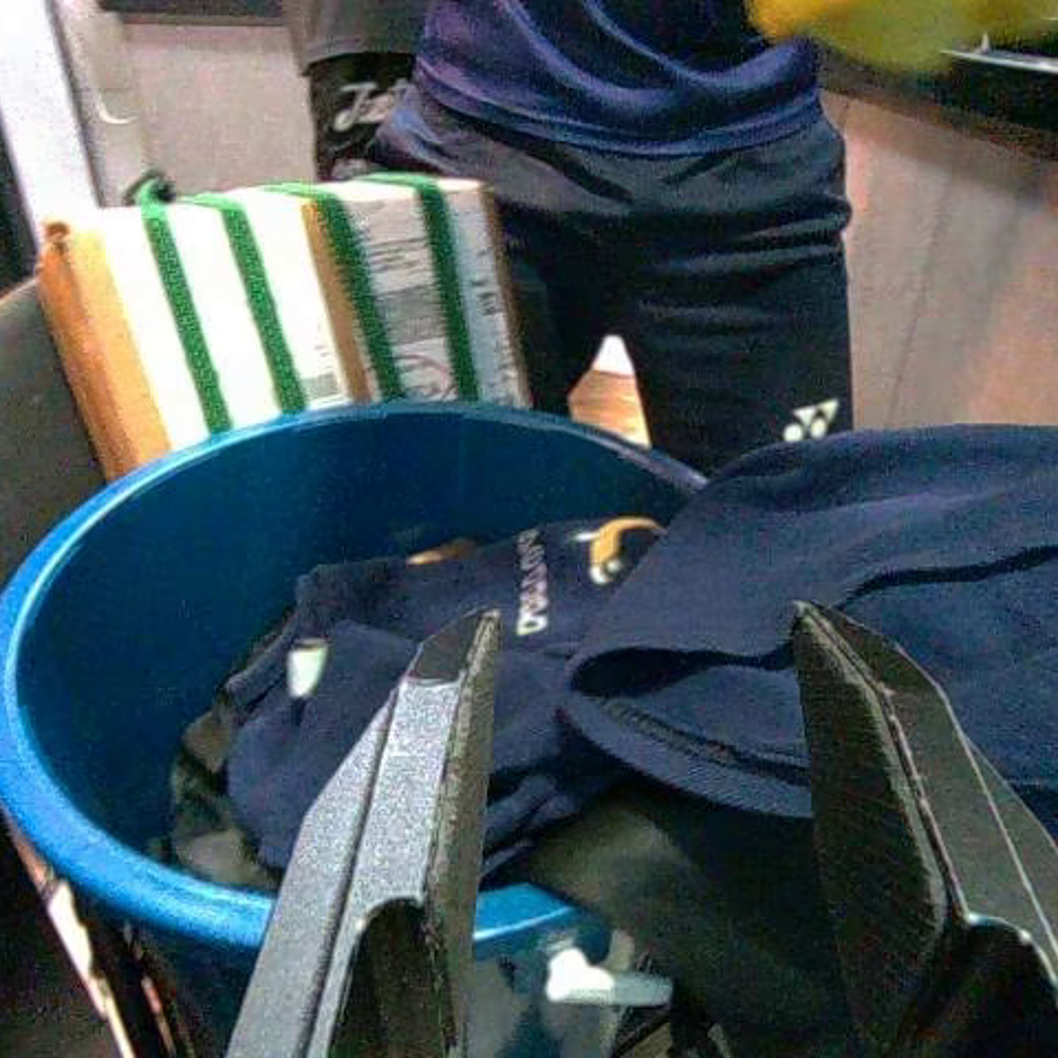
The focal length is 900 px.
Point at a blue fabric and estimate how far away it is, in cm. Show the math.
Location: (609, 76)
Opposite edges: (417, 78), (814, 78)
Apparent span = 814 - 417 = 397 px
Actual span ≈ 28.6 cm
Distance = focal length · actual span / apparent span = 900 · 28.6 / 397 = 64.8 cm
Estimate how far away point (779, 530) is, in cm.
28.6
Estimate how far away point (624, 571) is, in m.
0.379
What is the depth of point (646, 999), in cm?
23.8
